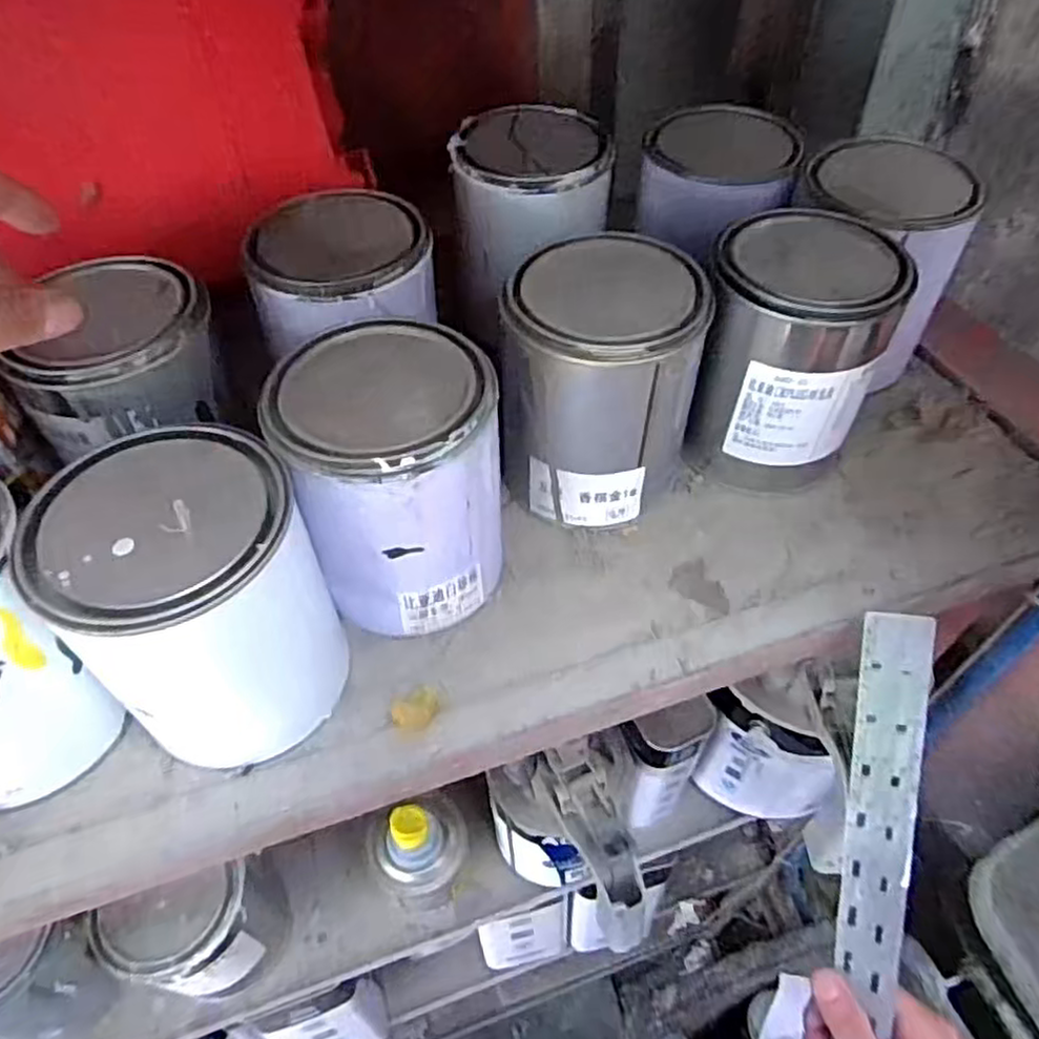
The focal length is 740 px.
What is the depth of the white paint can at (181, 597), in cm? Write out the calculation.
Opposite edges: (79, 459), (321, 725)
Physical size ≈ 16.4 cm
Apparent size = √((321 - 79)² + (725 - 459)²) = 360 px
Depth = focal length · physical size / apparent size = 740 · 16.4 / 360 = 33.7 cm
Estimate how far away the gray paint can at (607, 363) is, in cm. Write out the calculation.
Opposite edges: (607, 232), (607, 529)
Physical size ≈ 17.0 cm
Apparent size = 529 - 232 = 297 px
Depth = focal length · physical size / apparent size = 740 · 17.0 / 297 = 42.4 cm
